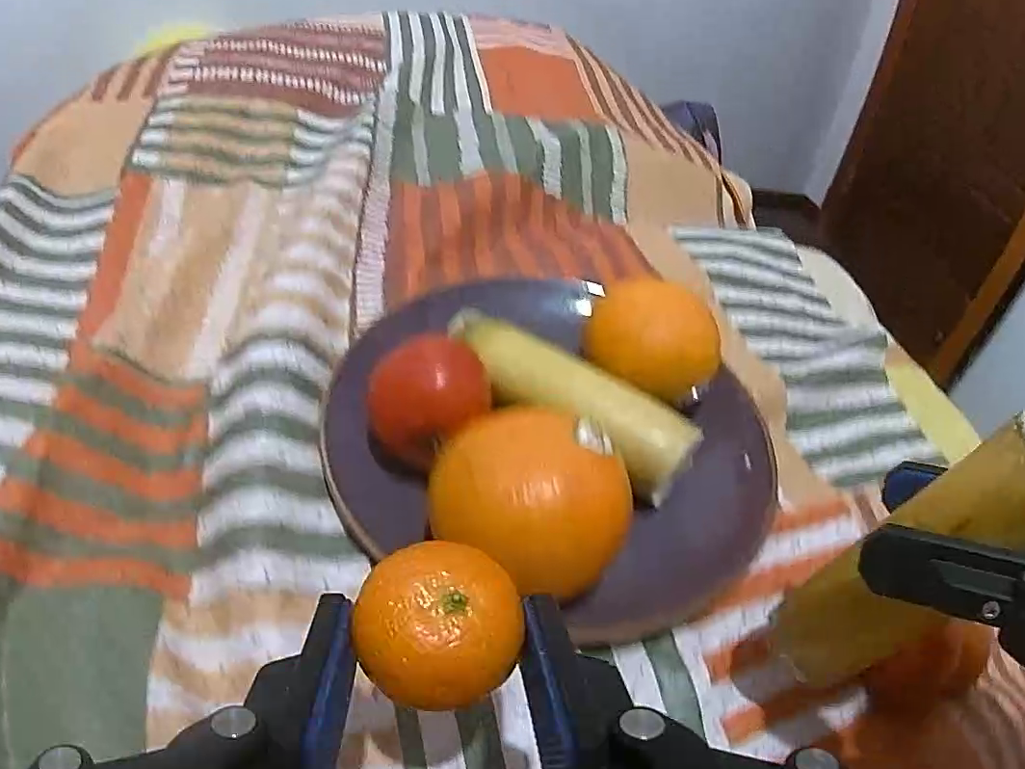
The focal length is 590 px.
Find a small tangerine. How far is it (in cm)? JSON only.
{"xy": [437, 623], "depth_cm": 10.1}
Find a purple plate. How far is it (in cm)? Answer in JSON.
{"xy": [727, 514], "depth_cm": 22.0}
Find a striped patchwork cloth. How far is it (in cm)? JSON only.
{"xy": [55, 417], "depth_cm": 20.4}
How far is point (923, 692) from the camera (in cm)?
15.7
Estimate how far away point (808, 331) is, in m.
0.327
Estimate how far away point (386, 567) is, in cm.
11.1
